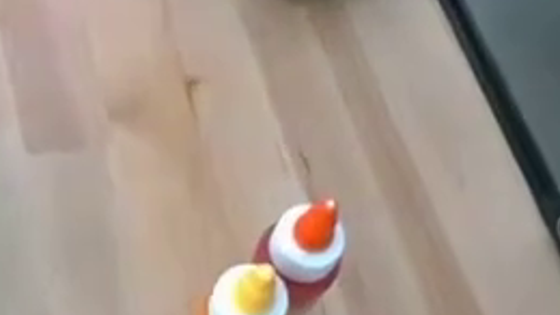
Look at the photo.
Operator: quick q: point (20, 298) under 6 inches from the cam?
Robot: No.
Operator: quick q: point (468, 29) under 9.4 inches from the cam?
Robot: No.
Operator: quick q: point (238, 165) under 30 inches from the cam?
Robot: Yes.
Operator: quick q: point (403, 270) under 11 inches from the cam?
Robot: No.
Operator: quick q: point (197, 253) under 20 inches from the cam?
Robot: Yes.
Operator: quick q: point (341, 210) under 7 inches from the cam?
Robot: No.
